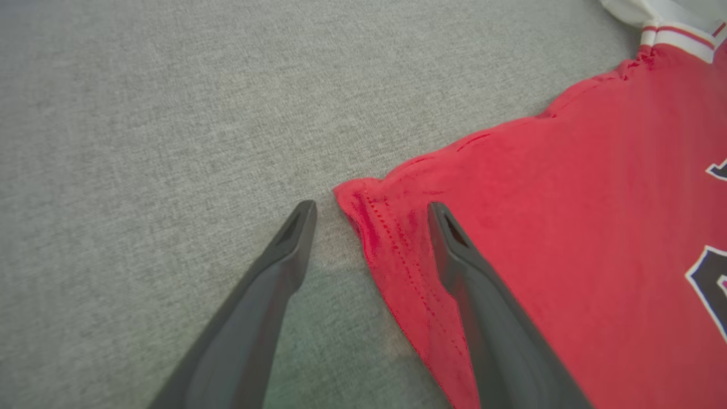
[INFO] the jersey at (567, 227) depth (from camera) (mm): 124
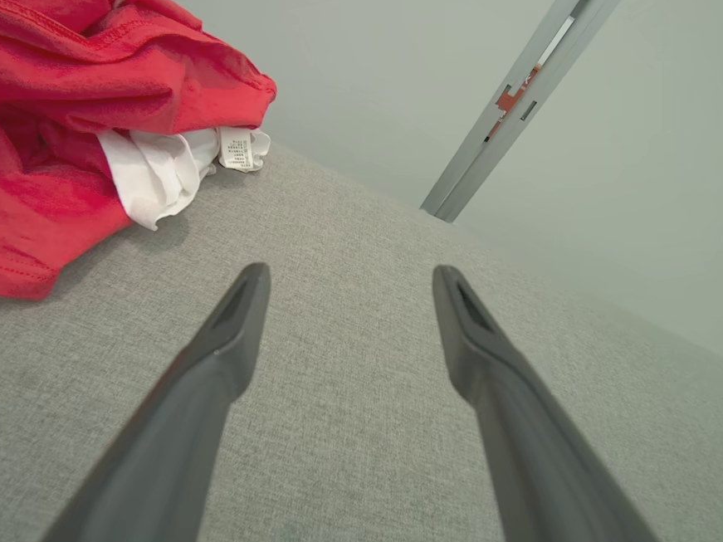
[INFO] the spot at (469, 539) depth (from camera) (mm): 206
